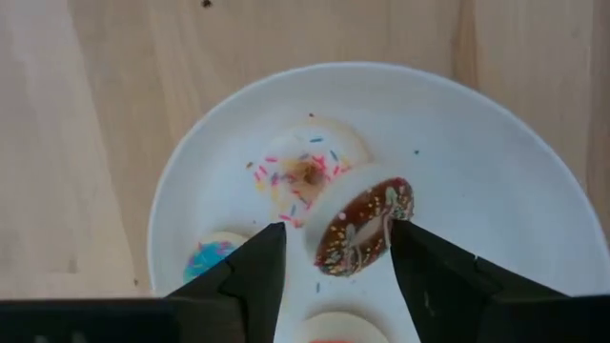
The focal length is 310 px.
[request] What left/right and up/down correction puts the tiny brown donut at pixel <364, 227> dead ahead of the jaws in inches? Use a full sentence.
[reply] Along its own axes, the gripper should go toward the tiny brown donut at pixel <364, 227> by 0.4 inches right and 0.0 inches up.
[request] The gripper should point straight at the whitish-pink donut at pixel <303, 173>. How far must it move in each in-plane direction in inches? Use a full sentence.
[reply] The in-plane displacement between the gripper axis and the whitish-pink donut at pixel <303, 173> amounts to 0.5 inches left and 0.5 inches up.
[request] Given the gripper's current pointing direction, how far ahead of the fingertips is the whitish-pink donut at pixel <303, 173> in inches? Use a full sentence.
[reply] The remaining forward travel before the fingers are even with the whitish-pink donut at pixel <303, 173> is 0.9 inches.
